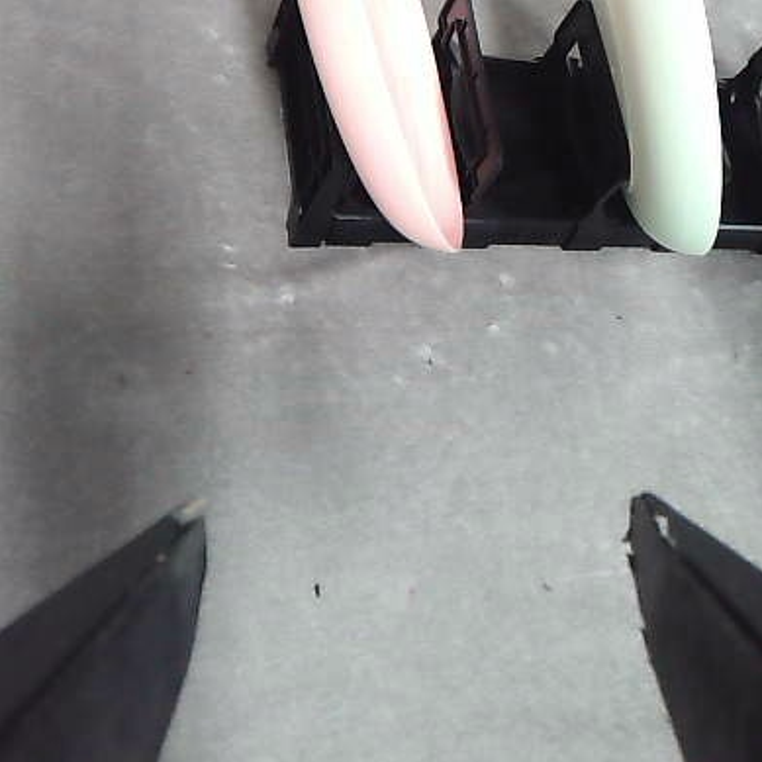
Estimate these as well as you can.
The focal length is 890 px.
The three-part move needed to put the fingertips on the pink plate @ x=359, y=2 is 22mm to the left, 64mm up and 224mm forward.
